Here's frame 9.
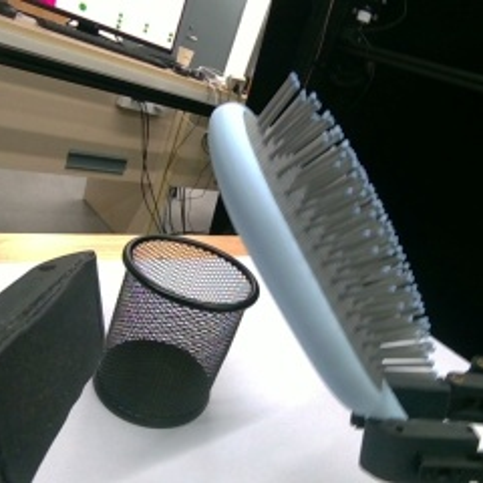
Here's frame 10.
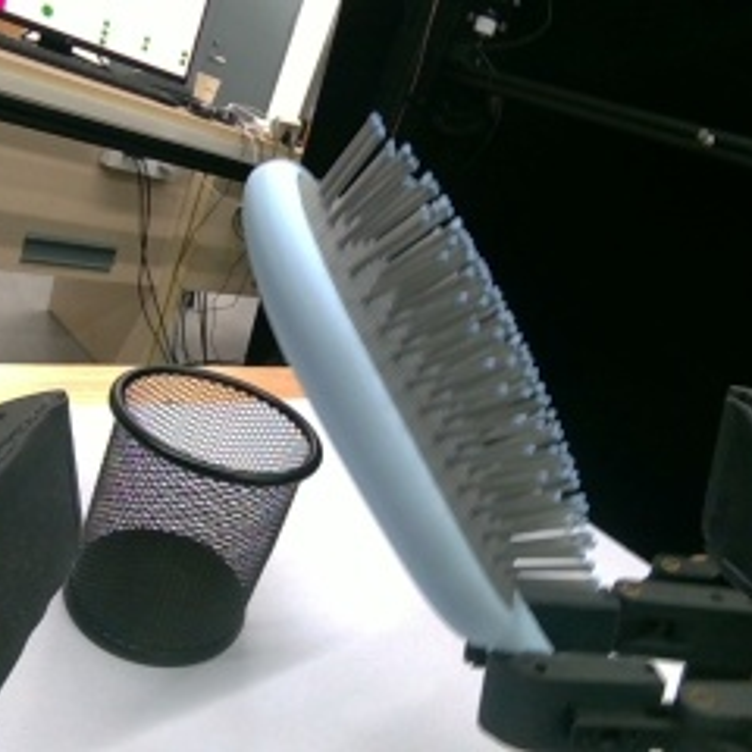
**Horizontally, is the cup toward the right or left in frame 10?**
Left.

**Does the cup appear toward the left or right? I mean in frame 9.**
Left.

